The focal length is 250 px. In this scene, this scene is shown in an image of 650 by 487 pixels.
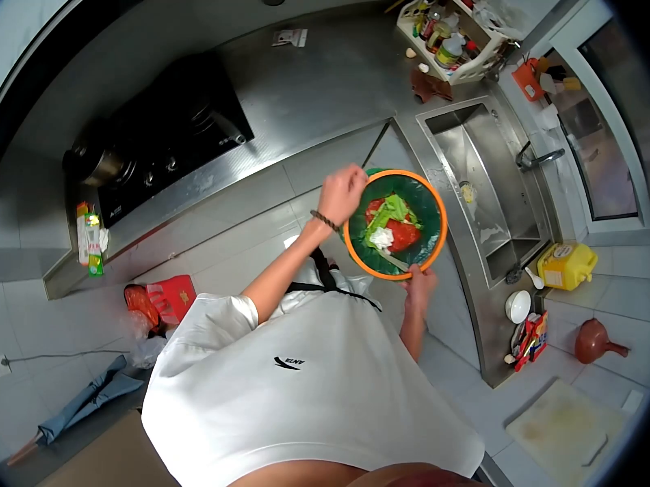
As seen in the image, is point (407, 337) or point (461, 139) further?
point (461, 139)

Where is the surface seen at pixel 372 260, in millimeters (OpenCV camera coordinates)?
(109, 39, 570)

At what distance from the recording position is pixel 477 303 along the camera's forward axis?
80.0cm

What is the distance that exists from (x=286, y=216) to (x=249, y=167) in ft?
2.586

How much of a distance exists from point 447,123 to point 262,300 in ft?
3.090

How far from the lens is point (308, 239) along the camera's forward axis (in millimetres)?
453

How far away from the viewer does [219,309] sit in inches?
13.99

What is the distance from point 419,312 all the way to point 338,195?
0.927 ft

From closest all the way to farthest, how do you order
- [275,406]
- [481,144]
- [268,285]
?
[275,406]
[268,285]
[481,144]

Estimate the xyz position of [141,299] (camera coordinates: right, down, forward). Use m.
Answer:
(-1.100, 0.353, 1.195)

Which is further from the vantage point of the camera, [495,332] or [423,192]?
[495,332]

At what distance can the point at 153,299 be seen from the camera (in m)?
1.177

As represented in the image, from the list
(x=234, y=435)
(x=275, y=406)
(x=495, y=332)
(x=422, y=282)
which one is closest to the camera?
(x=234, y=435)

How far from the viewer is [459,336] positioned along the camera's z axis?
95.8 centimetres

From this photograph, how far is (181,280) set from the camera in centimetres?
134.8

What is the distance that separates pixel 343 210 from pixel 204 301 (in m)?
0.302

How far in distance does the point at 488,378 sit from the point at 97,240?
165.7 centimetres

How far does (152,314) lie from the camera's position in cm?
120.7

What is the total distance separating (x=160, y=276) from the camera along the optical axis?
1460 mm

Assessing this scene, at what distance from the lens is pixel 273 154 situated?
743 millimetres

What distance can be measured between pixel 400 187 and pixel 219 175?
549 mm

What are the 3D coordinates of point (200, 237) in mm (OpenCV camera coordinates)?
(-712, -35, 1317)

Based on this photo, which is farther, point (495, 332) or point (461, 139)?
point (461, 139)
